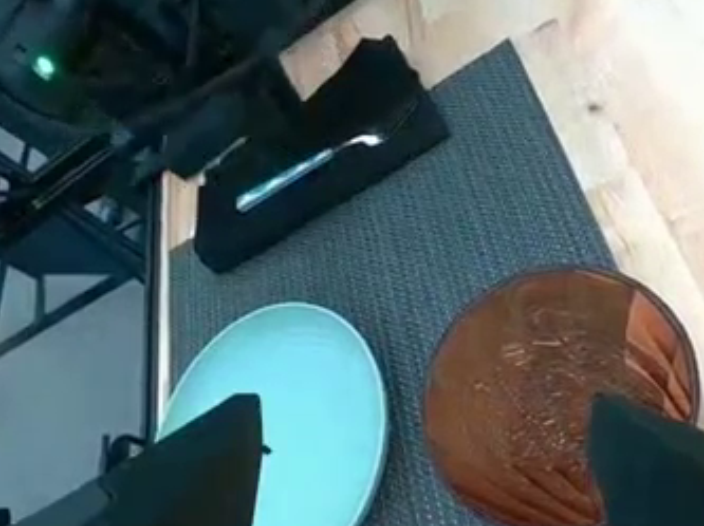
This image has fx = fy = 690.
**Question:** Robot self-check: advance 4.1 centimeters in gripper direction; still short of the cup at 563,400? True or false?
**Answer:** true

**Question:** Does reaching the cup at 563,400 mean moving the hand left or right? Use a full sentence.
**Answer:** The cup at 563,400 is positioned to the gripper's right.

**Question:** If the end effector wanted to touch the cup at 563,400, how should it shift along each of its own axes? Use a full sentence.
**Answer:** Move 5.3 centimeters right, 4.7 centimeters down and 9.0 centimeters forward.

